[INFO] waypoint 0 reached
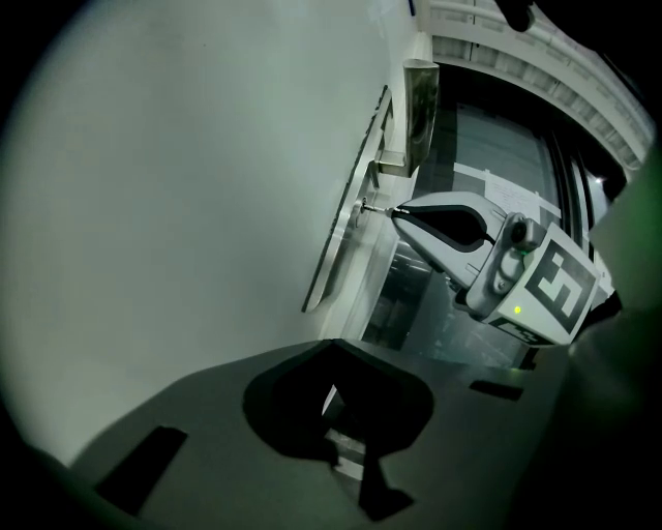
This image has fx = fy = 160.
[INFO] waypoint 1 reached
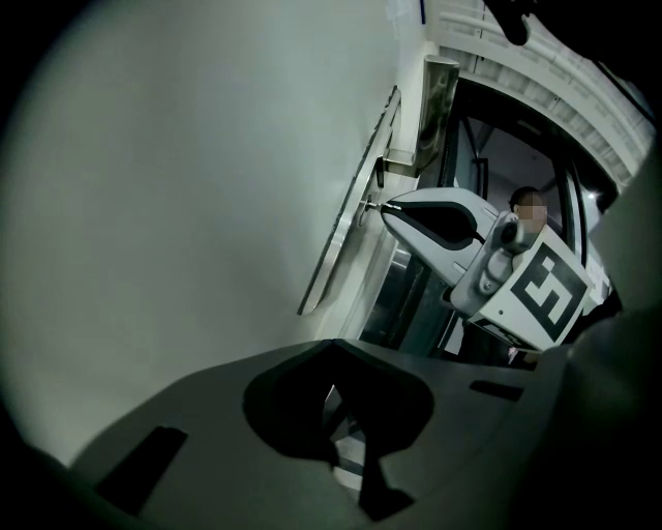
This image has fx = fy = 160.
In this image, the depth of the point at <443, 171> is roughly 54.4 cm.
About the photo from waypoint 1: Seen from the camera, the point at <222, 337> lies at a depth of 6.7 cm.
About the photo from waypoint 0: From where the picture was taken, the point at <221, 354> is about 7.7 cm away.
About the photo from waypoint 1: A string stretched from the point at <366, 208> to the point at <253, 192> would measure 13.8 cm.
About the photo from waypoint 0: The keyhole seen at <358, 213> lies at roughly 17.4 cm from the camera.
